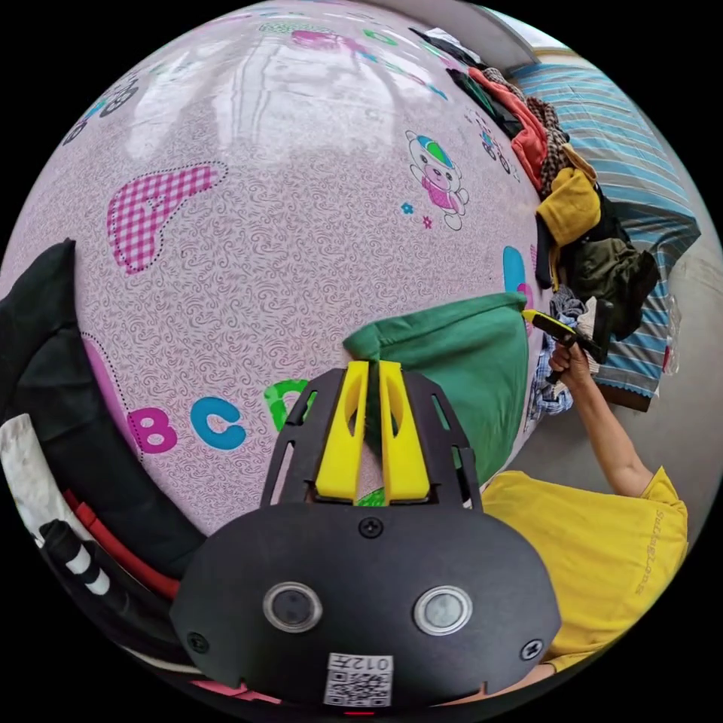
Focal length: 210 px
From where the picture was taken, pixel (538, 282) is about 15.8 inches away.
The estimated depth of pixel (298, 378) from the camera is 5.8 inches.
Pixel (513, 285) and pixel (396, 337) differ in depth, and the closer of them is pixel (396, 337).
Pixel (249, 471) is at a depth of 5.5 inches.
